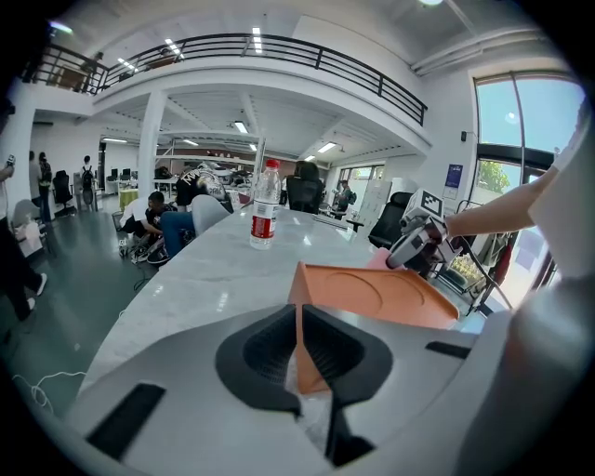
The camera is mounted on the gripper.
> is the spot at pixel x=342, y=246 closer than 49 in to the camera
Yes.
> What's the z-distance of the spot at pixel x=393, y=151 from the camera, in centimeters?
About 286.2 cm.
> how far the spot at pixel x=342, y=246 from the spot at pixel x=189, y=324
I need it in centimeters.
About 49.7 cm.
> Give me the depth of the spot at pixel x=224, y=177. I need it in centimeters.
About 198.2 cm.
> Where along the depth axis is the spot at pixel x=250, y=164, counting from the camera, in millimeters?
About 1977 mm.
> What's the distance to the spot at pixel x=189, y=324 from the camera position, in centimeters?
About 13.8 cm.
